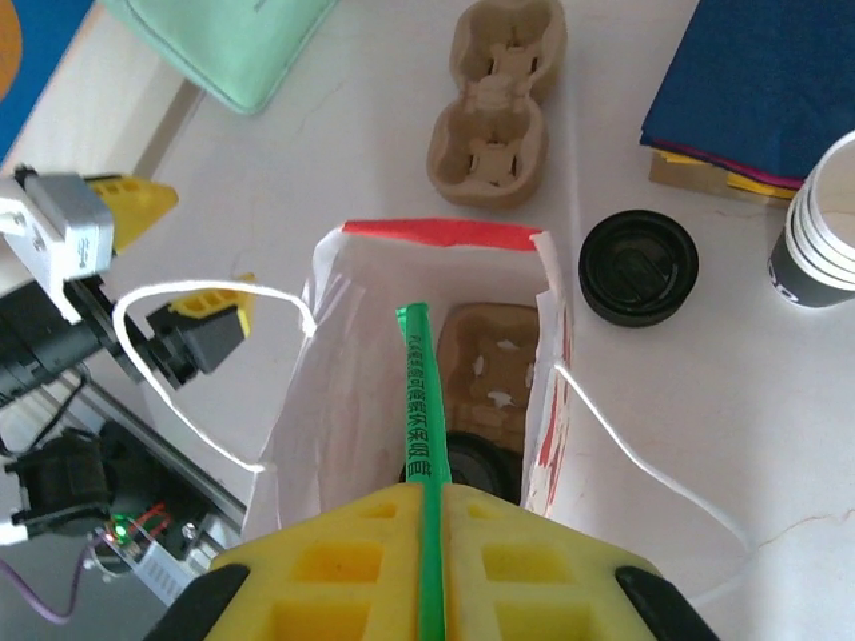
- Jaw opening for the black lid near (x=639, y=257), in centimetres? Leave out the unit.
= 8.9
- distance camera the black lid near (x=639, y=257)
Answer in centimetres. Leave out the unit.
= 43.5
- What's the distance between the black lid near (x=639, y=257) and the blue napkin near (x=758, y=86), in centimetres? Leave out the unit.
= 15.9
